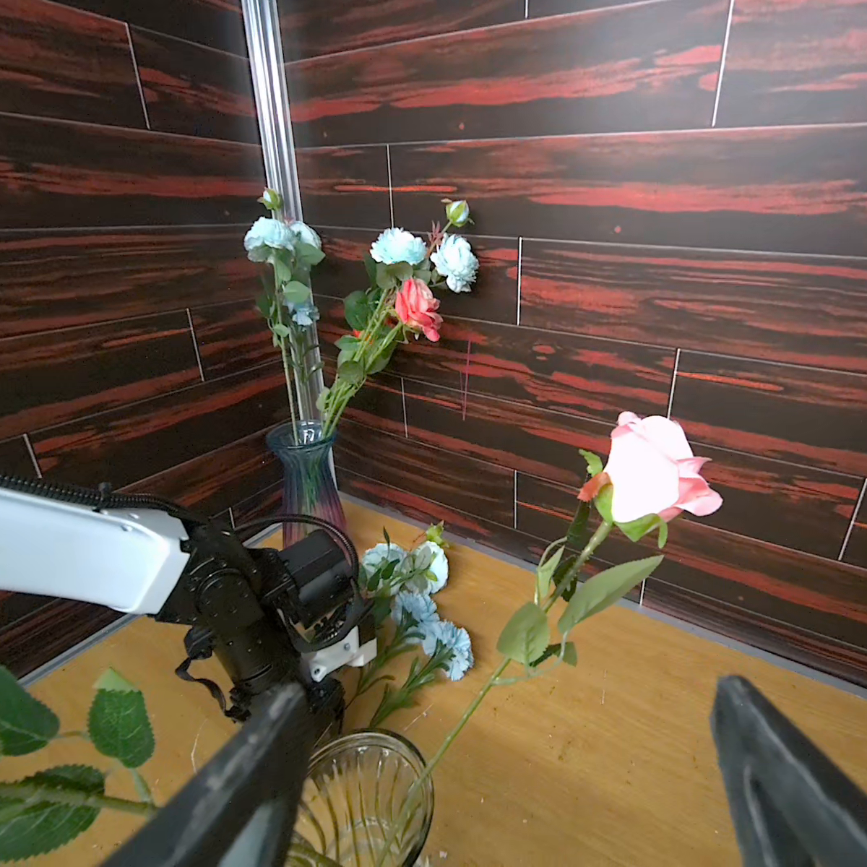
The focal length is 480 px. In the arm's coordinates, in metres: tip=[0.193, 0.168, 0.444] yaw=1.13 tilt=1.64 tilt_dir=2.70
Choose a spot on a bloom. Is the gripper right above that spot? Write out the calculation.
Bloom: at (654, 467)
Where the gripper would land: below the image
Error right in the image ≈ 0.078 m
Error up in the image ≈ 0.157 m
Image right, in the arm's axes = (cos(yaw), sin(yaw)) = (cos(1.13), sin(1.13)) = (0.427, 0.904)
Image up, in the arm's axes = (-sin(yaw), cos(yaw)) = (-0.904, 0.427)
Move = error right × image right + error up × image up = 0.078 × (0.427, 0.904) + 0.157 × (-0.904, 0.427) = (-0.109, 0.138) m
New position = tip + move = (0.193, 0.168) + (-0.109, 0.138) = (0.084, 0.306) m
Distance to move = √((-0.109)² + 0.138²) = 0.176 m
Lined up (within 0.02 m)? 0.176 ≥ 0.02, so no
